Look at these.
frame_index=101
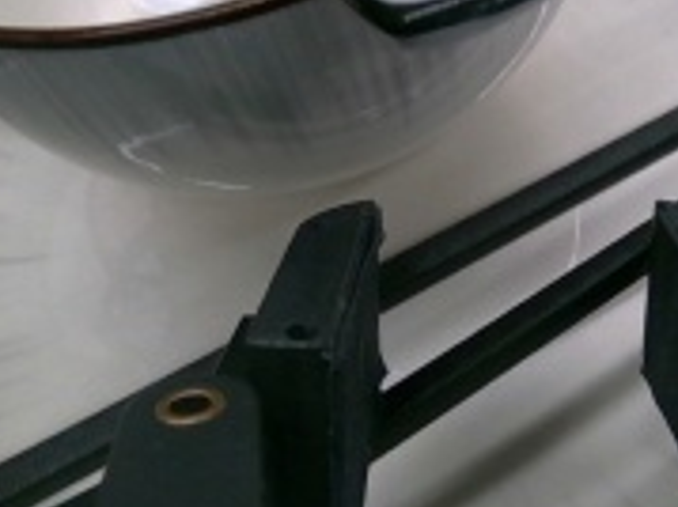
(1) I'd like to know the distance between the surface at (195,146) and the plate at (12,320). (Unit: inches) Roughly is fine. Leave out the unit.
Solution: 3
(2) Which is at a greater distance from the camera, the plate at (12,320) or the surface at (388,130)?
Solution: plate at (12,320)
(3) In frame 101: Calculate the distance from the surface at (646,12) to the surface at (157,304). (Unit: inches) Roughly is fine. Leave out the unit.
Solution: 4
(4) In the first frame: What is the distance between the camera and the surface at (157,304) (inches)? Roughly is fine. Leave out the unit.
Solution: 6
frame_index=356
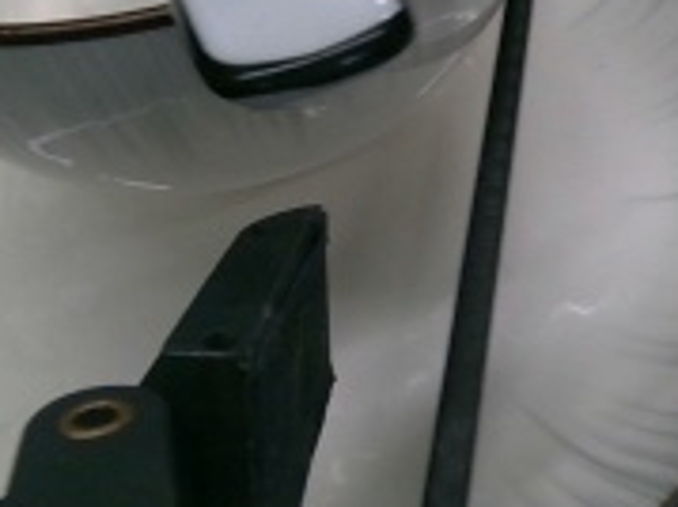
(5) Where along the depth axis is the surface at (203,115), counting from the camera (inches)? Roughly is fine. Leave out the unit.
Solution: 4
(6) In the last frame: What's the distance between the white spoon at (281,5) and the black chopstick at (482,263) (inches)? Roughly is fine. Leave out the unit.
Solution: 3
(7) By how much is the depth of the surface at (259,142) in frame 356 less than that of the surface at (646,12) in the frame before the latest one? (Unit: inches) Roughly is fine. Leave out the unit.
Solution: 2
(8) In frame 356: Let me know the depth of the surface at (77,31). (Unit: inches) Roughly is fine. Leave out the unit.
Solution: 4
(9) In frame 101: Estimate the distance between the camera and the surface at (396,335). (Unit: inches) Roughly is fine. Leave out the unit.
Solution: 5
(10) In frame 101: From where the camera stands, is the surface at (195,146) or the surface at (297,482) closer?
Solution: surface at (297,482)
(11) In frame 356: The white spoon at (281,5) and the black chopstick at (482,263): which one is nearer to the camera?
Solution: white spoon
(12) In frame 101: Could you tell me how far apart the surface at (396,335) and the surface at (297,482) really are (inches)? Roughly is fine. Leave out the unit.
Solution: 3
